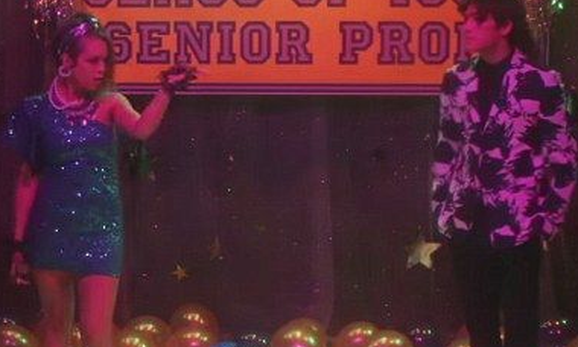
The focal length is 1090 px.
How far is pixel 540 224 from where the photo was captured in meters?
3.58

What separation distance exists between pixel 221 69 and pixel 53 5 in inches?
35.1

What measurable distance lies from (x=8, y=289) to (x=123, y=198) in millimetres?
777

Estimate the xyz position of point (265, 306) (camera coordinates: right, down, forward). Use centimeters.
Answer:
(-12, 69, 569)

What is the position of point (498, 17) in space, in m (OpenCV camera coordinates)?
(0.68, -0.51, 3.56)

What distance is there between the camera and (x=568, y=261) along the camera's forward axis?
5.52 meters

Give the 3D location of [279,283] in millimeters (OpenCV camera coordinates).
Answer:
(-51, 571, 5669)

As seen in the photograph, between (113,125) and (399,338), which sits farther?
(399,338)

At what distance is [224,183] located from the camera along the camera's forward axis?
5657 mm

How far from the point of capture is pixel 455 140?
3.74m

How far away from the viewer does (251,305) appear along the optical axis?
5696 mm

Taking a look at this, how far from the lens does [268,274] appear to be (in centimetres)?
568

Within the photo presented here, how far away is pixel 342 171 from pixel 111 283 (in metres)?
2.05

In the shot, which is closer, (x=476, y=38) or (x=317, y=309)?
(x=476, y=38)

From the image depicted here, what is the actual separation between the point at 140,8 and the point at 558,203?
8.66ft

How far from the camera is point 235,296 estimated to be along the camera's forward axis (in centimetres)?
570

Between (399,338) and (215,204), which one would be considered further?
(215,204)

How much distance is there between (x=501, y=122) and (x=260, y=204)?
7.46 ft

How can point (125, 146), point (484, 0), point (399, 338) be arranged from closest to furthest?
point (484, 0) → point (399, 338) → point (125, 146)

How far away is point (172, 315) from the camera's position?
18.3ft

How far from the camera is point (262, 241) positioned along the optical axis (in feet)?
18.6

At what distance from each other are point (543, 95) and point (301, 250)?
7.63 ft

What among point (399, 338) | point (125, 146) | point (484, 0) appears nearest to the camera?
point (484, 0)
